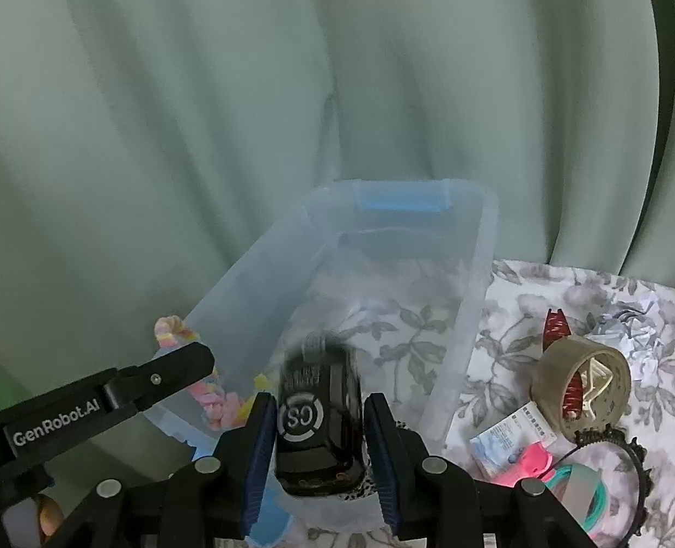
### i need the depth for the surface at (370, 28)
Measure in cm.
About 25.5 cm.

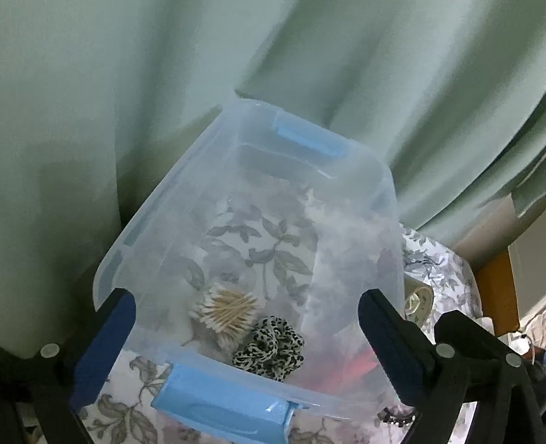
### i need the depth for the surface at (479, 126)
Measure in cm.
About 33.4 cm.

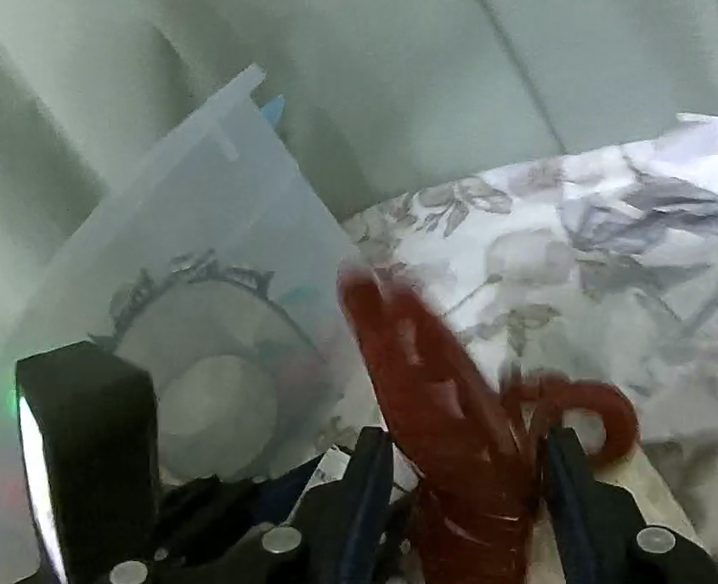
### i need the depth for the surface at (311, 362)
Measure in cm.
About 28.5 cm.

